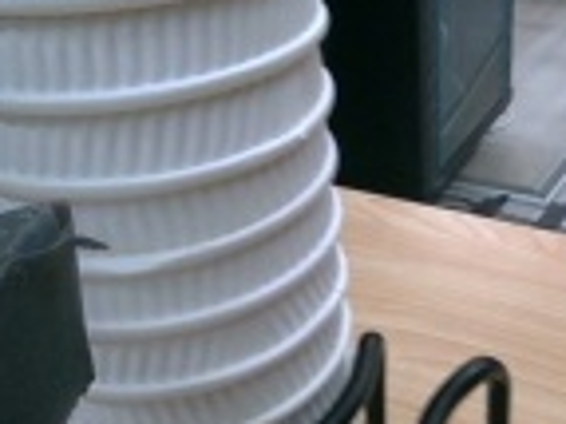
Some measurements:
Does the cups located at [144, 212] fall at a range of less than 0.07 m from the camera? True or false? false
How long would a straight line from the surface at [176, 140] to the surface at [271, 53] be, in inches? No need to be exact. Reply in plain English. Measured in 3D, the distance from the surface at [176, 140] to the surface at [271, 53] is 1 in.
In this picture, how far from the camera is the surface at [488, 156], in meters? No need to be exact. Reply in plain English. In camera coordinates, the surface at [488, 156] has a depth of 2.04 m.
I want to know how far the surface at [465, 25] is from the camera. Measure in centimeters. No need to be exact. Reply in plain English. The surface at [465, 25] appears at a camera distance of 178 cm.
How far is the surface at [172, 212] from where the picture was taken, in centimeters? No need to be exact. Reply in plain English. Relative to the camera, the surface at [172, 212] sits at a depth of 16 cm.
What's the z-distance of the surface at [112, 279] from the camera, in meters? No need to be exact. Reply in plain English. Relative to the camera, the surface at [112, 279] sits at a depth of 0.16 m.
